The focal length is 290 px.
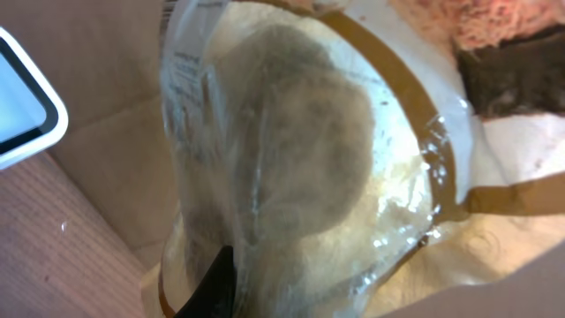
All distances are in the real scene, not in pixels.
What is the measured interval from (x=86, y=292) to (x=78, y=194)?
0.094 metres

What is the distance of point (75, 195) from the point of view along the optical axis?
28.1cm

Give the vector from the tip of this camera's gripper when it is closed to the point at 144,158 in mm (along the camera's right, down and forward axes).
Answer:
(-133, -34, 187)

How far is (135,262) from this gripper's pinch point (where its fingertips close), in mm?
291

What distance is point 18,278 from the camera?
21.9 cm

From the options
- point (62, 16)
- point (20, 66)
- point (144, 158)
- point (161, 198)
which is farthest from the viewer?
point (161, 198)

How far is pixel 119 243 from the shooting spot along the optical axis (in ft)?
1.017

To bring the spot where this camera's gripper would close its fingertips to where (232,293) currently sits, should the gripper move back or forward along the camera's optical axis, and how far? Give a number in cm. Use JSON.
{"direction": "back", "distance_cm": 3.0}

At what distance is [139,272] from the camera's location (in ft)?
1.052

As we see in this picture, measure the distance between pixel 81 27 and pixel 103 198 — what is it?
0.561 ft

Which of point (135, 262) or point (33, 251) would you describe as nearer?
point (33, 251)

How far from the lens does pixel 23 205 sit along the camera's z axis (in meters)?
0.238

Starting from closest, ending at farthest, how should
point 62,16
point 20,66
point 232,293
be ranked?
1. point 232,293
2. point 20,66
3. point 62,16

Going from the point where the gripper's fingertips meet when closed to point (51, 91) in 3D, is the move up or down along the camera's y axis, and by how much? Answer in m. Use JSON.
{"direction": "up", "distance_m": 0.081}

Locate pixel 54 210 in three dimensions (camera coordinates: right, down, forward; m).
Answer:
(-0.206, 0.048, 0.259)

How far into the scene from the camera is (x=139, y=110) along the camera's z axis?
25.9 cm

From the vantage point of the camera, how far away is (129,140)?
0.273 metres

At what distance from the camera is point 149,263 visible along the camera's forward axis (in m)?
0.339

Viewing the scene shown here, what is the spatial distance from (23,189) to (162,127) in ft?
0.411

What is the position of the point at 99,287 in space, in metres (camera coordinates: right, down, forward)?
(-0.174, 0.125, 0.273)

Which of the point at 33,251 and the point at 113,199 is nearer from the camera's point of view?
the point at 33,251

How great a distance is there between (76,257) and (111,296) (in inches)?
2.12

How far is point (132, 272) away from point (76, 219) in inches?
3.33

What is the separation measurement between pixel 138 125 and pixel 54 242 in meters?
0.125

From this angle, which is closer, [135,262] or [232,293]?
[232,293]

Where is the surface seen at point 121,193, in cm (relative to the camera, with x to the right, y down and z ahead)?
(-16.9, 3.8, 30.4)

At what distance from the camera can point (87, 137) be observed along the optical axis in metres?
0.276
